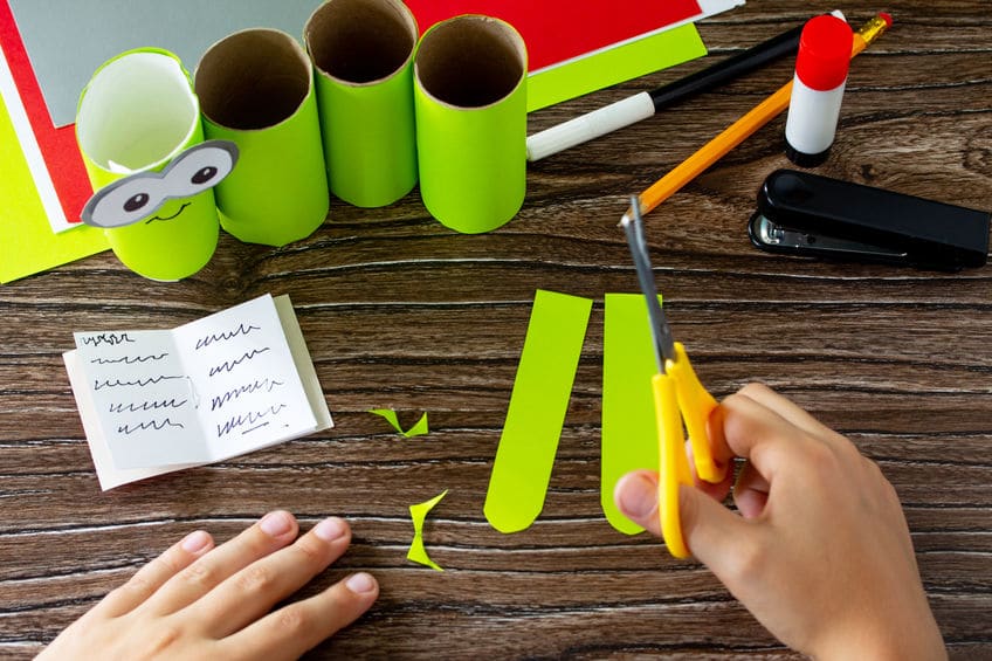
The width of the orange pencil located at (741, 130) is 0.3 inches.
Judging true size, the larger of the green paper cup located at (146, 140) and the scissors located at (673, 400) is the scissors.
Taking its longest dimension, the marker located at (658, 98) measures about 5.8 inches.
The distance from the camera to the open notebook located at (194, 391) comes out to 26.1 inches.
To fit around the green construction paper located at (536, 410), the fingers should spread 0.9 inches.
